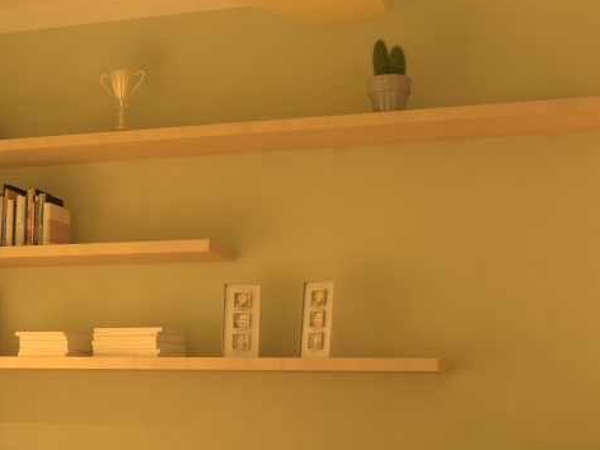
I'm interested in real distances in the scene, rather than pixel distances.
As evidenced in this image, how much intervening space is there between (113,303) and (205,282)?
37 cm

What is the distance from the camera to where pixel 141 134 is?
3944mm

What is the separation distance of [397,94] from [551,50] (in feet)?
1.84

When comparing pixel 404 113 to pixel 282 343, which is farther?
pixel 282 343

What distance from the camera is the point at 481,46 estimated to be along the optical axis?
13.2ft

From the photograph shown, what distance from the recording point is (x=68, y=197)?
170 inches

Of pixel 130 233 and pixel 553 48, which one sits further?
pixel 130 233

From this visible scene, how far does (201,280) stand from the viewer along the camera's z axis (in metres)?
4.13

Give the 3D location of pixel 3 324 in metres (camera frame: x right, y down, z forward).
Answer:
(-1.15, 0.39, 4.30)

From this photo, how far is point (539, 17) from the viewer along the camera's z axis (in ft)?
13.1

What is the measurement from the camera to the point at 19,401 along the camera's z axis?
423cm

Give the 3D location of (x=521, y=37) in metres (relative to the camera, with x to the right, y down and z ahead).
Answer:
(0.75, -0.64, 3.98)

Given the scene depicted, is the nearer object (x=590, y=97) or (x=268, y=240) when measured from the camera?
(x=590, y=97)

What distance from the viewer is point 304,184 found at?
4.09 meters

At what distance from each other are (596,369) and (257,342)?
110 centimetres

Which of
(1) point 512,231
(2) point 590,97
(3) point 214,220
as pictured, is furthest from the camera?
(3) point 214,220

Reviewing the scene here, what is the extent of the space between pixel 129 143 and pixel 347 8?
2.91ft

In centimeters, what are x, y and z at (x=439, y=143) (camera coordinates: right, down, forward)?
(48, -28, 400)

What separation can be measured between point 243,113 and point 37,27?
964mm

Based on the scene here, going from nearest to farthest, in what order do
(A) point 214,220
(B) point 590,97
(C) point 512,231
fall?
(B) point 590,97 < (C) point 512,231 < (A) point 214,220

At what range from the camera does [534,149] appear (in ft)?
12.9

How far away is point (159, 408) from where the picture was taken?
409cm

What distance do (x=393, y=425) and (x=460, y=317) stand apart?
43 cm
